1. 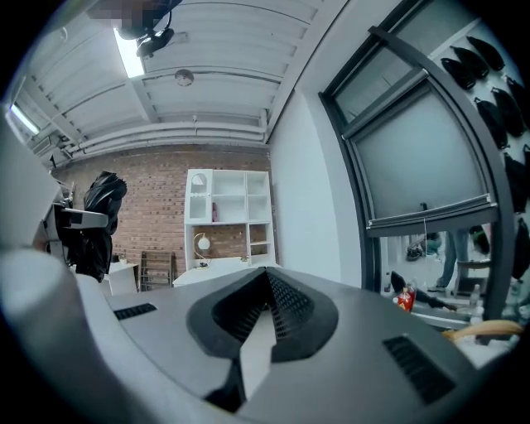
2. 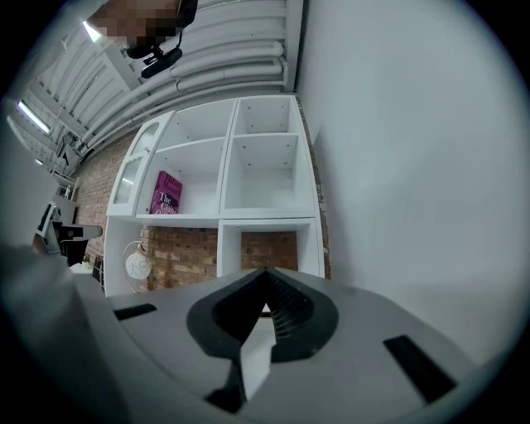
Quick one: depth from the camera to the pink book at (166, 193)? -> roughly 54.3cm
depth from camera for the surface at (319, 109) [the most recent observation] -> roughly 62.8cm
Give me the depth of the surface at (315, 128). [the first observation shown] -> roughly 91.9cm
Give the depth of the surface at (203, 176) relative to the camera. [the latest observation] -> roughly 68.9cm
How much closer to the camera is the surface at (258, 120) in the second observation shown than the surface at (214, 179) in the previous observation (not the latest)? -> 95.0cm
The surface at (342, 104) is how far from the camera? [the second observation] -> roughly 39.1cm
